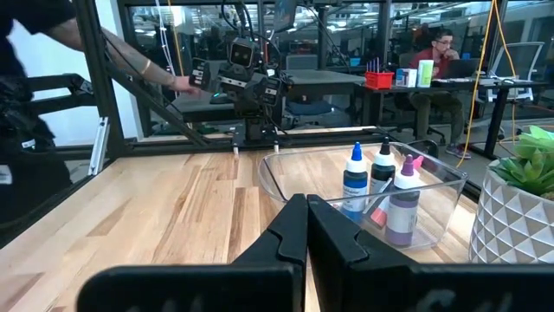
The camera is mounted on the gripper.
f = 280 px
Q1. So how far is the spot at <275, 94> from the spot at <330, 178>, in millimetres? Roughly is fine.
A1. 205 millimeters

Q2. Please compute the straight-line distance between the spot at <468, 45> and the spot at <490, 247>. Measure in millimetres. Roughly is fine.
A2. 3973 millimeters

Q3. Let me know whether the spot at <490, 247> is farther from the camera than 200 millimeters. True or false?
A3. true

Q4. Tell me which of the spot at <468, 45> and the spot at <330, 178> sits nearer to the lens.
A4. the spot at <330, 178>

